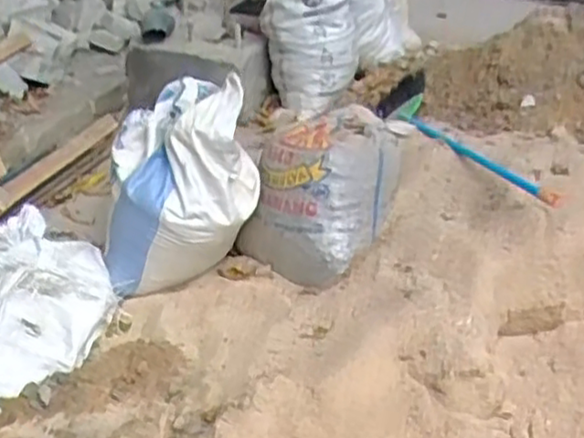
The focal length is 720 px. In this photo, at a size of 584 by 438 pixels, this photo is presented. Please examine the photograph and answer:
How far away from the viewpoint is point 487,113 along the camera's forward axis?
6.943 ft

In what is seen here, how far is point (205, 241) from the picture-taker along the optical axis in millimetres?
1629

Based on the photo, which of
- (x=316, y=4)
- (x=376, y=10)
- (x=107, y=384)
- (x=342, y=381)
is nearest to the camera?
(x=342, y=381)

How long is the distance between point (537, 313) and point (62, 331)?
1031 mm

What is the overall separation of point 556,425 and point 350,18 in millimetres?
1570

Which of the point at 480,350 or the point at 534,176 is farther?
the point at 534,176

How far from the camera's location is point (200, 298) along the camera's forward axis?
5.433 ft

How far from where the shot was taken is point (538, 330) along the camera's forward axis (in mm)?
1585

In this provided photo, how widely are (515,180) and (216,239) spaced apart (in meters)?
0.748

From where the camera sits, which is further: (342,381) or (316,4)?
(316,4)

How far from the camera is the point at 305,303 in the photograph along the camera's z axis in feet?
5.234

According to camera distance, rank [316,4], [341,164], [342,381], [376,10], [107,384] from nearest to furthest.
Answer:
[342,381]
[107,384]
[341,164]
[316,4]
[376,10]

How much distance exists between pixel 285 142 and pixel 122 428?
73.4cm

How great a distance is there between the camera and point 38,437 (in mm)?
1384

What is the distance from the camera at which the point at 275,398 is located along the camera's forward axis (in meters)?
1.291

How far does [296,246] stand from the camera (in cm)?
164.8

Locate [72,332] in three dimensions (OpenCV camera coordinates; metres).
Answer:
(-0.469, 0.242, 1.537)

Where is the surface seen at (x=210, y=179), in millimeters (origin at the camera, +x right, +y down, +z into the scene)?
(-179, -87, 1579)

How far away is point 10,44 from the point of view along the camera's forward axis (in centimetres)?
220.9

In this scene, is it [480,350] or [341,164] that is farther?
[341,164]

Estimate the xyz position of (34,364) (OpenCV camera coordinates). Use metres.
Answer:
(-0.531, 0.299, 1.482)

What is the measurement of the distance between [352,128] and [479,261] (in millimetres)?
480

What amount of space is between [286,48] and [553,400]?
1.502 meters
